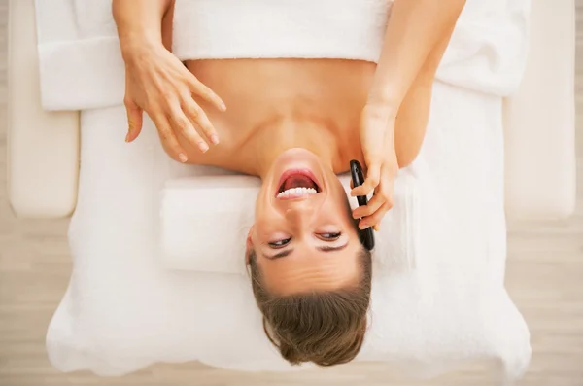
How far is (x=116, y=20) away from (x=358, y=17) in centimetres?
44

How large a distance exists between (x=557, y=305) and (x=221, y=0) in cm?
127

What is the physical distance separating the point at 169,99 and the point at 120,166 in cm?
24

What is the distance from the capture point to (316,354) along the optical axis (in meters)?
0.97

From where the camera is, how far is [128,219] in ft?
3.70

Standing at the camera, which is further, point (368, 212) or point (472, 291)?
point (472, 291)

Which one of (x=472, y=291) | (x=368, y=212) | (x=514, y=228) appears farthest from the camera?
(x=514, y=228)

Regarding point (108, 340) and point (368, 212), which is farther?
point (108, 340)

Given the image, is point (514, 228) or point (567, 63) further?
point (514, 228)

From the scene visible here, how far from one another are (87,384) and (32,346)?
19 centimetres

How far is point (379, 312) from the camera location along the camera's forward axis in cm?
111

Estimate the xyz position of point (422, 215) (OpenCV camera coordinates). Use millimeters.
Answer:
(251, 43, 1096)

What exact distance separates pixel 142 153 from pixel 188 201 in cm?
16

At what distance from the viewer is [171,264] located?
1.08m

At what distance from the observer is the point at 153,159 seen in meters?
1.13

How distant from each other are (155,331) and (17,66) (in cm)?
58

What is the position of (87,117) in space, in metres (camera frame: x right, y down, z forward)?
(-0.41, -0.15, 1.14)

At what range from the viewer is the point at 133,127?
3.35 ft

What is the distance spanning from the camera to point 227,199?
1053mm

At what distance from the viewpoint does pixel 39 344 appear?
1629mm

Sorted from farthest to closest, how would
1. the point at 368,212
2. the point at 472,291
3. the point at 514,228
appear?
the point at 514,228 → the point at 472,291 → the point at 368,212

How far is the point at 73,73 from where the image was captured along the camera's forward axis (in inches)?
43.6

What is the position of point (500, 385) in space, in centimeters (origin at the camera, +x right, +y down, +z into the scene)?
(44, 40, 119)
